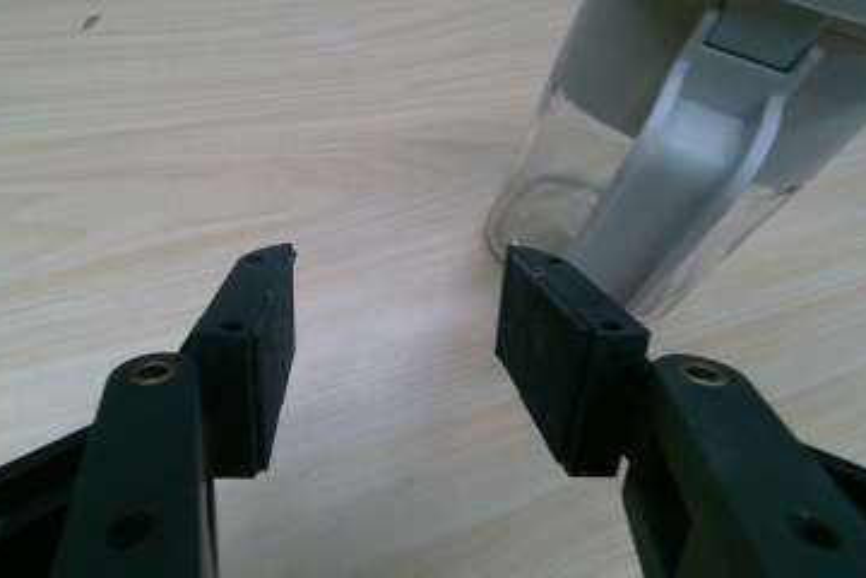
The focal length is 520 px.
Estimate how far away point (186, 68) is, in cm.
24.8
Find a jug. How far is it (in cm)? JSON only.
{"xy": [708, 99], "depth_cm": 11.0}
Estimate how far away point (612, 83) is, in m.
0.131
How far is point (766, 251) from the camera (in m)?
0.217
